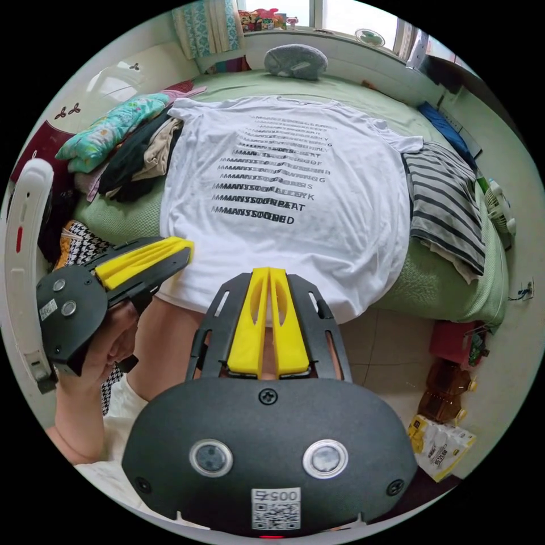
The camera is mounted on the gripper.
[request] The point at (394, 296) closer than the point at (213, 143)? Format: JSON
[reply] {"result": true}
[request] the point at (188, 146) vs the point at (399, 244), which is further away
Format: JSON
[reply] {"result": "point at (188, 146)"}
[request] Please determine how far apart the point at (196, 238) and the point at (296, 181) are. I need it in metres. Format: JSON
[reply] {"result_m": 0.237}
[request] Estimate the true distance between the point at (394, 296) and the point at (147, 220). I need it in metres. Format: JSON
[reply] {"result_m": 0.613}
[request] Quick one: depth of the point at (147, 220) (metres)? Format: JSON
[reply] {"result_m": 0.319}
